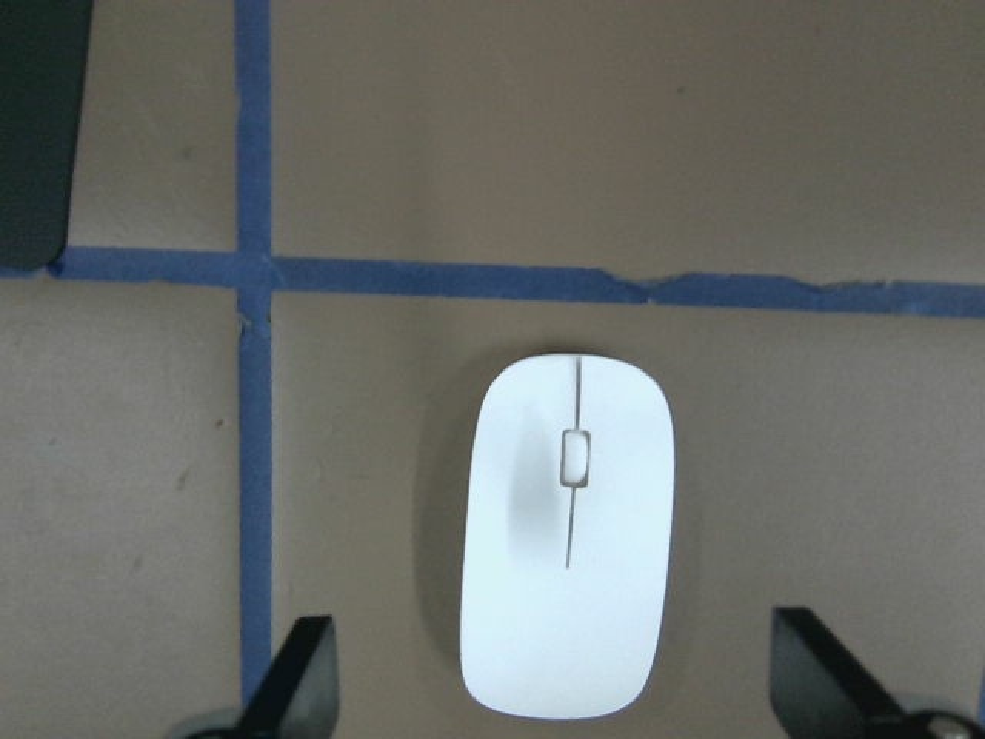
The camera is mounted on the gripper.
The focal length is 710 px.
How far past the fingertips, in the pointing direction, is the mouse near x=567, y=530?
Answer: About 38 mm, forward only.
